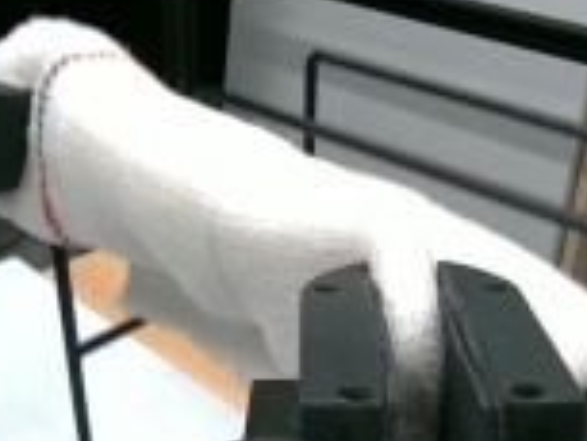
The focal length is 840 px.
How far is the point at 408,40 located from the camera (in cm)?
157.8

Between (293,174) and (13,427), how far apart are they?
17.31 inches

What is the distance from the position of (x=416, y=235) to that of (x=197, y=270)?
0.04 m

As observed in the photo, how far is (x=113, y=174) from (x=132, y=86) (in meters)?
0.03

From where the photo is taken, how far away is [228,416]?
1.701 feet

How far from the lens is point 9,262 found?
0.68m

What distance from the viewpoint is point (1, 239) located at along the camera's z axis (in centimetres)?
193.4

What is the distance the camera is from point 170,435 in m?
0.50

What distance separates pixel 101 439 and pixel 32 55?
14.19 inches

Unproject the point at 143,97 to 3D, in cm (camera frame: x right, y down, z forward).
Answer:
(-3.0, -2.4, 17.1)

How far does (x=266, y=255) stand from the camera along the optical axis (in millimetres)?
111

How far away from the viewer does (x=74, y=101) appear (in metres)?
0.17

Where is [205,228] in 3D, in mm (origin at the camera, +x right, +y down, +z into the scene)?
(-13, 1, 126)

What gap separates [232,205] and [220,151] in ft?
0.06

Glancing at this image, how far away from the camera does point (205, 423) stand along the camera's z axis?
511 millimetres

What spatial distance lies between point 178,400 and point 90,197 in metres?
0.39

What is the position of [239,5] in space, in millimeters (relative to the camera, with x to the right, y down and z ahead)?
(-114, -461, 1844)

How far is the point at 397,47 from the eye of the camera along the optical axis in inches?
62.97
